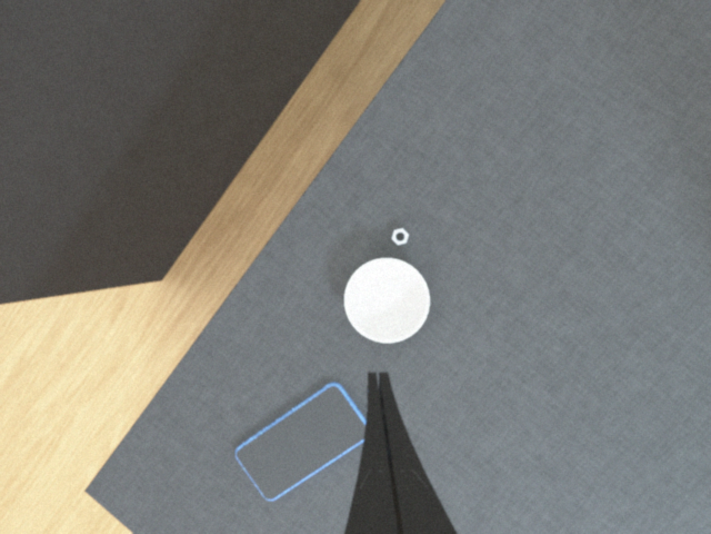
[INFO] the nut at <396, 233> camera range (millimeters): 442
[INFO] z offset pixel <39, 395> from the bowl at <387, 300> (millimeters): 784
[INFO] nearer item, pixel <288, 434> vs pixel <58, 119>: pixel <288, 434>
